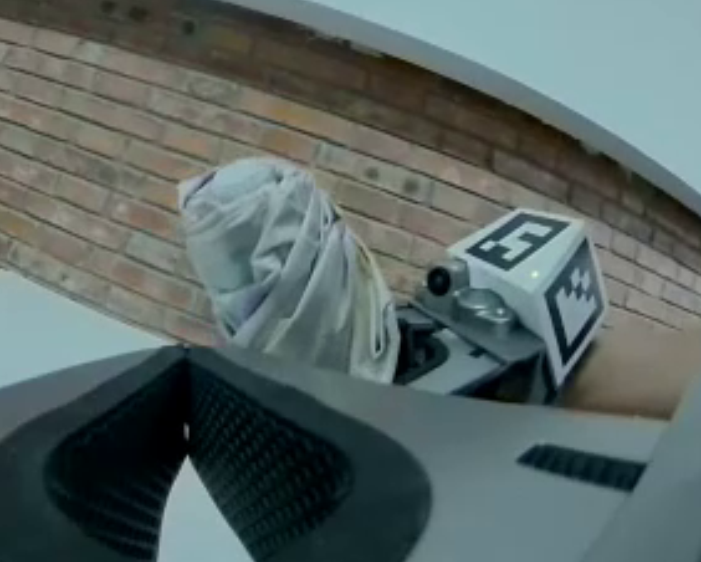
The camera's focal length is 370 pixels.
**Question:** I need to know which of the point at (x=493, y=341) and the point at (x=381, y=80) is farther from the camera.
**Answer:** the point at (x=381, y=80)

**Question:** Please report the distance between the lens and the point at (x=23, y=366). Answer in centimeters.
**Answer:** approx. 38.8 centimetres

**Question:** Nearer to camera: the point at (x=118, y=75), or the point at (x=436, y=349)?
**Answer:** the point at (x=436, y=349)

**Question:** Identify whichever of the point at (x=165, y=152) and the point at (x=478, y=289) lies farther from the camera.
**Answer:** the point at (x=165, y=152)

